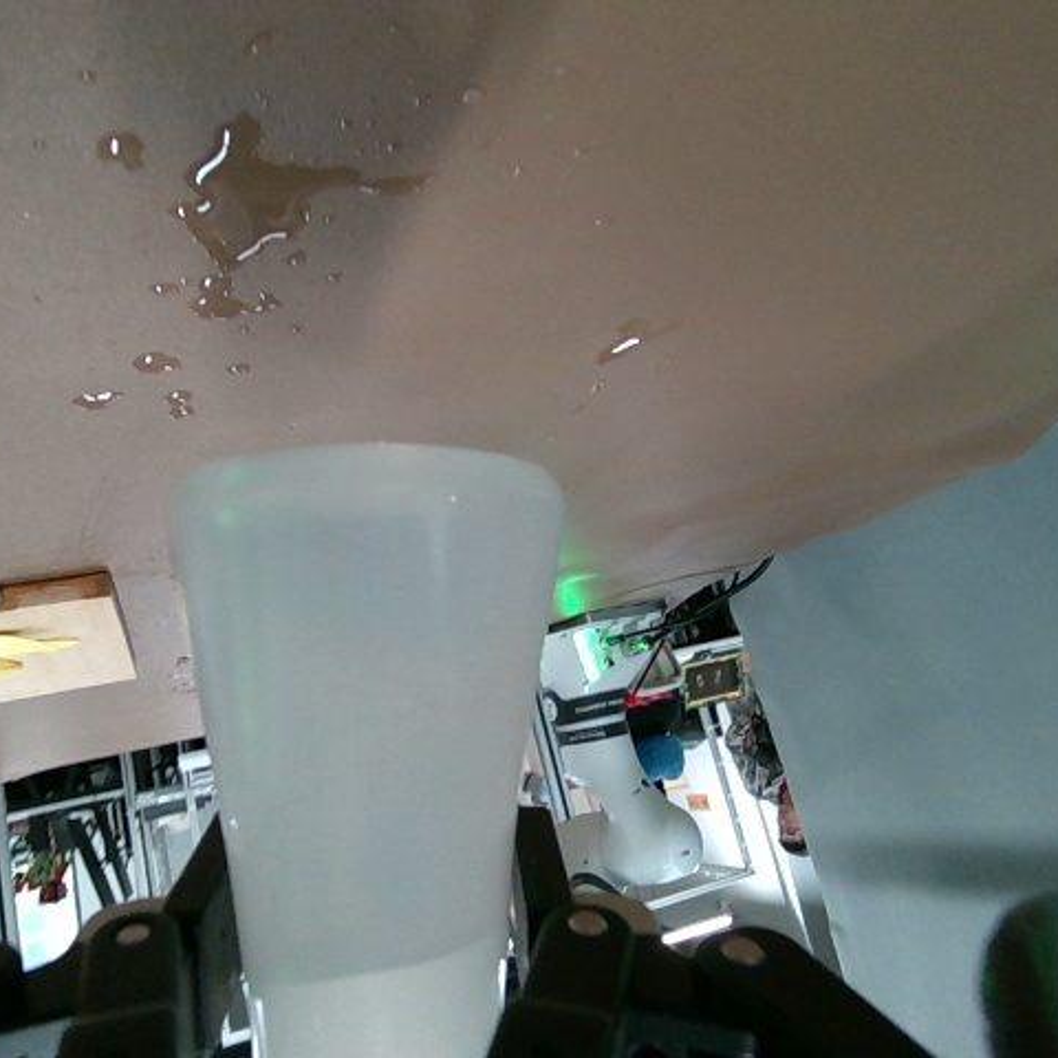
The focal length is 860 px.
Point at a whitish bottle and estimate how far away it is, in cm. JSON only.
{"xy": [366, 662], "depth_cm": 12.7}
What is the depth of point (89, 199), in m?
0.219
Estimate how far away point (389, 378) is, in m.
0.361
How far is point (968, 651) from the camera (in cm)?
158.5
